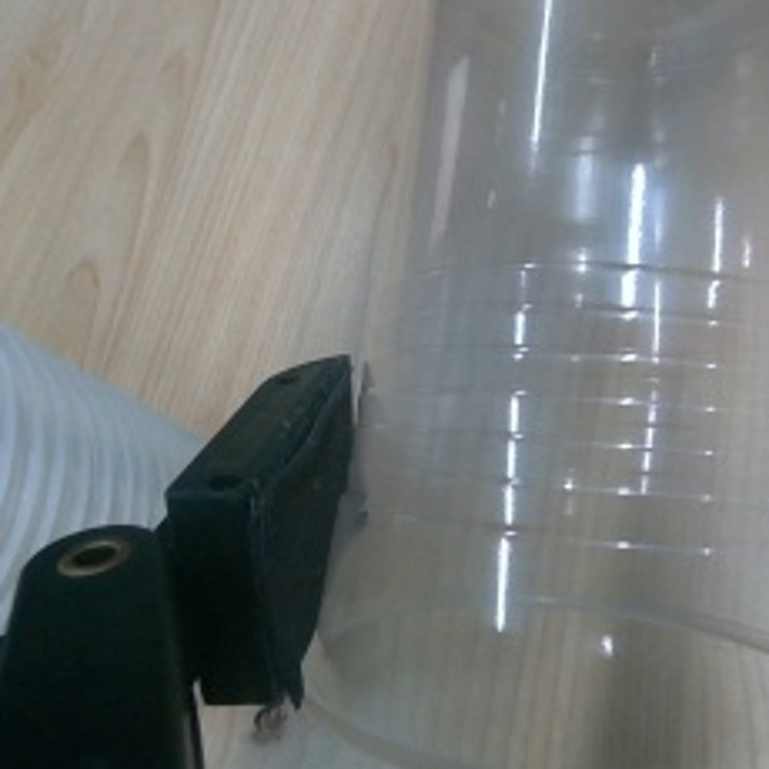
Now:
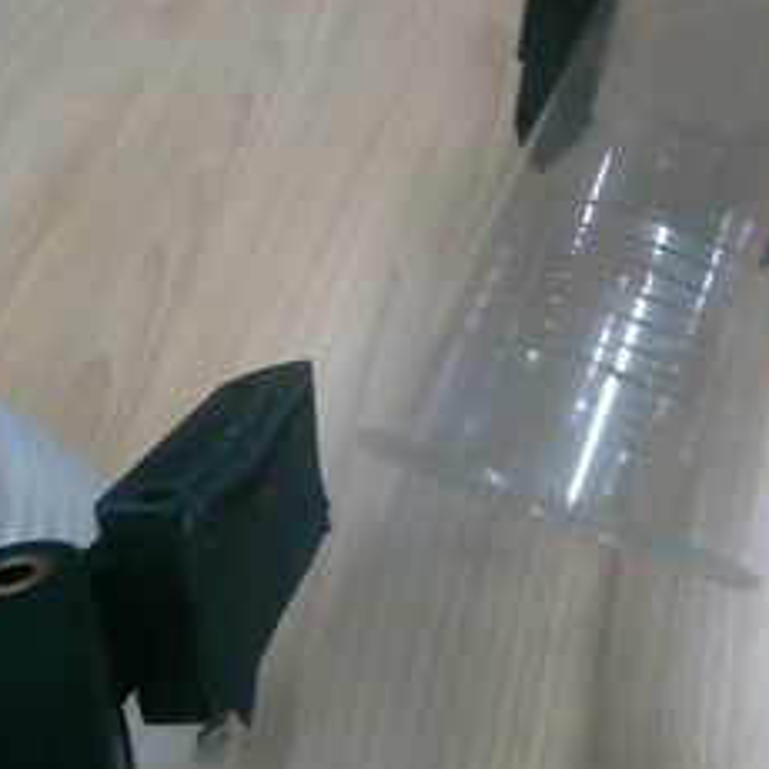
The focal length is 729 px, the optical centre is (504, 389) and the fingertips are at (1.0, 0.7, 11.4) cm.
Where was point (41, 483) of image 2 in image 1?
[35, 395]
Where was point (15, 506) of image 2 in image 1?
[7, 417]
